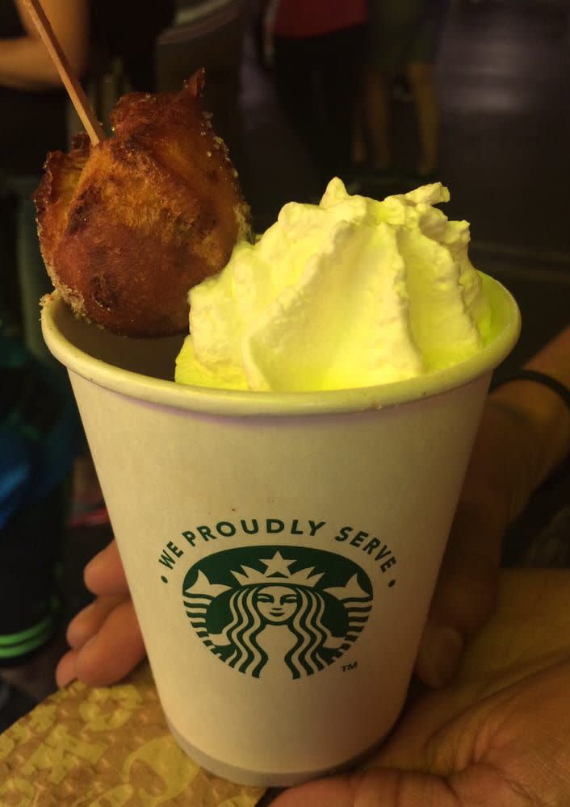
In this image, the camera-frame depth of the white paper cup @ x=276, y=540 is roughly 223 millimetres.
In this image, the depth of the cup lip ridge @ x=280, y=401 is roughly 203 millimetres.
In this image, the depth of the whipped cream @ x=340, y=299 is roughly 226 millimetres.
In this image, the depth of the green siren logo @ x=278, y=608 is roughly 234 millimetres.
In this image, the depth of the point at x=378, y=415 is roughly 210 millimetres.
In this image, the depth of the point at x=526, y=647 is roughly 283 millimetres.
